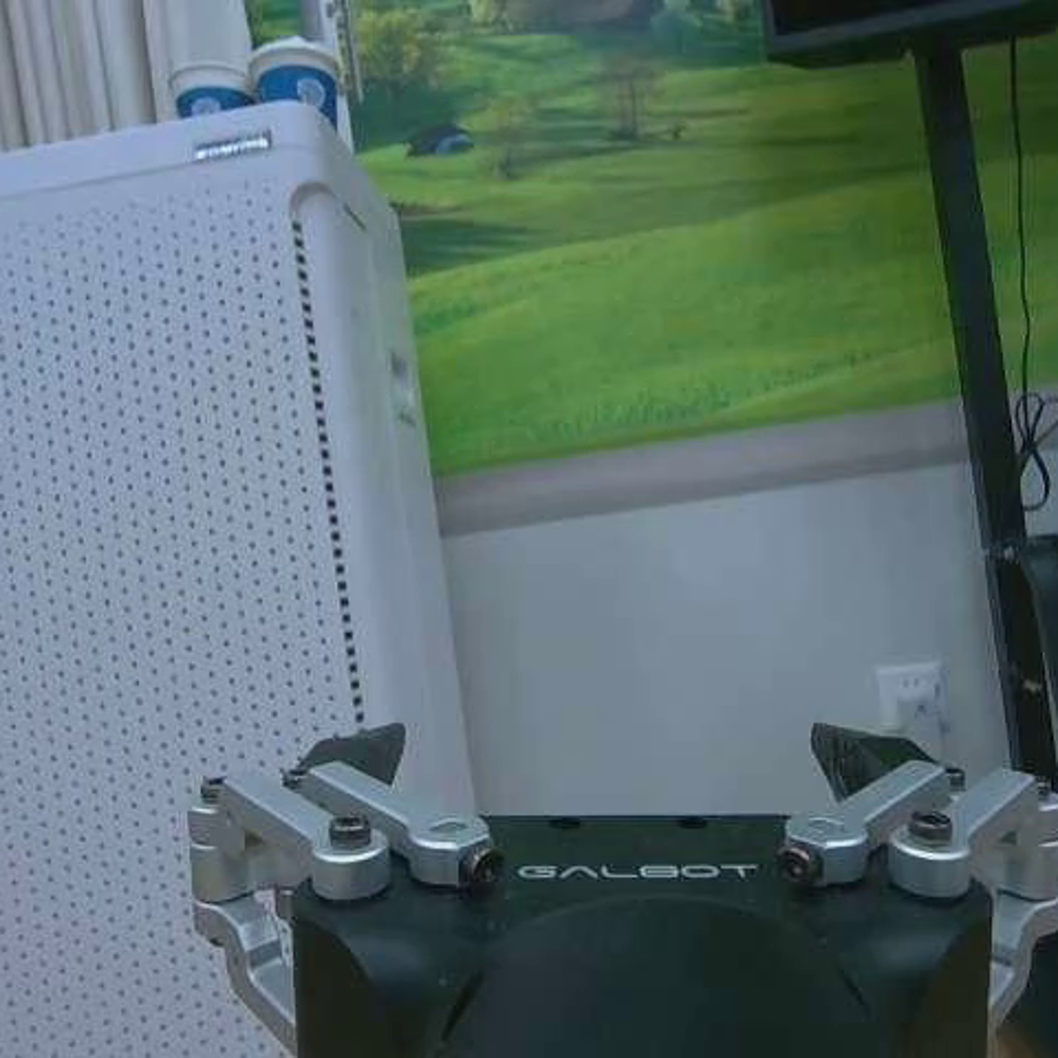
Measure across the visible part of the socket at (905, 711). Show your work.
True size ≈ 8.3 cm
Edges: (880, 713), (946, 710)
Apparent size = √((946 - 880)² + (713 - 710)²) = 66 px
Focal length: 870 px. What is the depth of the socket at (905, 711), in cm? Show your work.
Depth = focal length × true size / apparent size = 870 × 8.3 / 66 = 109.4 cm
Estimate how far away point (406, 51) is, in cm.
120.2
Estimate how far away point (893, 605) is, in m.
1.149
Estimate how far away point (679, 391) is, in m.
1.171
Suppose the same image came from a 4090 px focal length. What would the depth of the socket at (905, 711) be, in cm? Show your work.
Depth = focal length × true size / apparent size = 4090 × 8.3 / 66 = 514.3 cm
